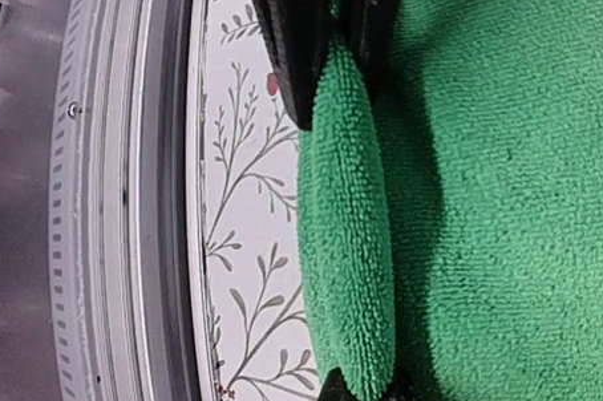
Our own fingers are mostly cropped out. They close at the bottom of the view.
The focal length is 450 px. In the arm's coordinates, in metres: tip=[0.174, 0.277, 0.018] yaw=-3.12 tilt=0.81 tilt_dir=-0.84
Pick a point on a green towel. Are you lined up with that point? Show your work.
Green towel: at (542, 230)
Spot straight below the gripper: (371, 385)
Error right in the picture ≈ 0.038 m
Error up in the picture ≈ 0.035 m
Picture right, in the arm's axes = (cos(yaw), sin(yaw)) = (cos(-3.12), sin(-3.12)) = (-1.000, -0.022)
Picture up, in the arm's axes = (-sin(yaw), cos(yaw)) = (0.022, -1.000)
Move = error right · picture right + error up · picture up = 0.038 · (-1.000, -0.022) + 0.035 · (0.022, -1.000) = (-0.037, -0.036) m
New position = tip + move = (0.174, 0.277) + (-0.037, -0.036) = (0.137, 0.241) m
Length of the move = √((-0.037)² + (-0.036)²) = 0.052 m
Lined up (within 0.02 m)? 0.052 ≥ 0.02, so no
